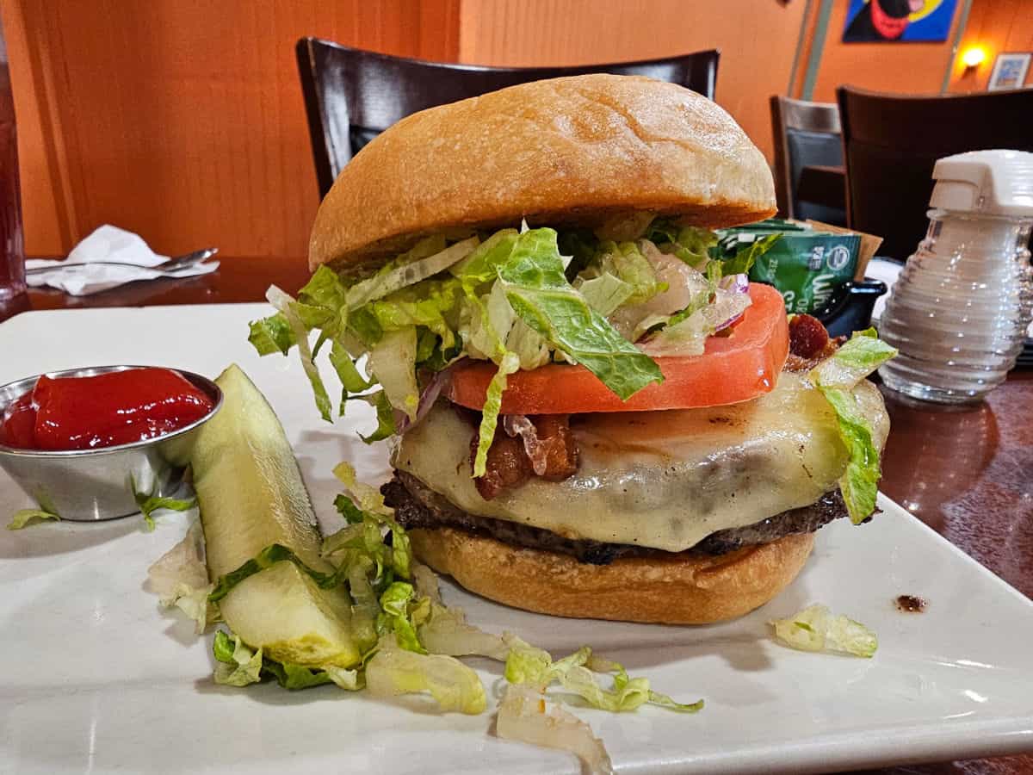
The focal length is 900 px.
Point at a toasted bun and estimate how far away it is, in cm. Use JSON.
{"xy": [544, 166], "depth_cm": 19.2}
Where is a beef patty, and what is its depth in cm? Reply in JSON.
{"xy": [583, 549], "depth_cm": 20.5}
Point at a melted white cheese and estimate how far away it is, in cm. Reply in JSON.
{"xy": [661, 468], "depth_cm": 20.1}
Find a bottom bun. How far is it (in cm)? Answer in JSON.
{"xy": [616, 579], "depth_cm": 20.8}
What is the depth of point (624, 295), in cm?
20.3
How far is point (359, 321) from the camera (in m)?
0.222
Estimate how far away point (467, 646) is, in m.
0.195
